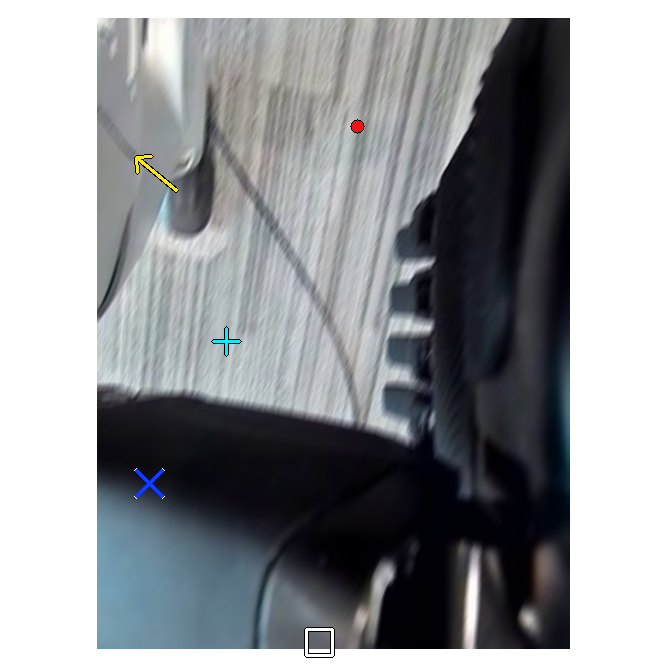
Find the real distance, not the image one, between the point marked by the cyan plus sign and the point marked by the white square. About 602 millimeters
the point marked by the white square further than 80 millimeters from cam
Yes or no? No
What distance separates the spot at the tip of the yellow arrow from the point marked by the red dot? About 531 millimeters
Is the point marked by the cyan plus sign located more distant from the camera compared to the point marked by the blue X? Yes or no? Yes
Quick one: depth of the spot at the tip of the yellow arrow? About 89 millimeters
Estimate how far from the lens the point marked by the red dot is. About 562 millimeters
